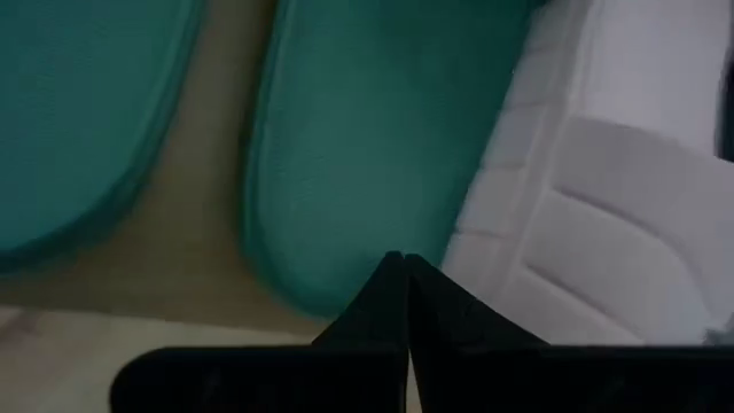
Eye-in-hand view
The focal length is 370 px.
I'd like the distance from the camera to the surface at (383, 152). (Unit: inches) 4.8 in
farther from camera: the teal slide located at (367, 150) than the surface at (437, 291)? yes
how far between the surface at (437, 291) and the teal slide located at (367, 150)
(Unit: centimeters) 5.7 cm
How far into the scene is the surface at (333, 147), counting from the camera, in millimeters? 115 mm
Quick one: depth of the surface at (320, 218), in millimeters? 114 mm
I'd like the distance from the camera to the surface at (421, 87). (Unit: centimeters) 12.8 cm
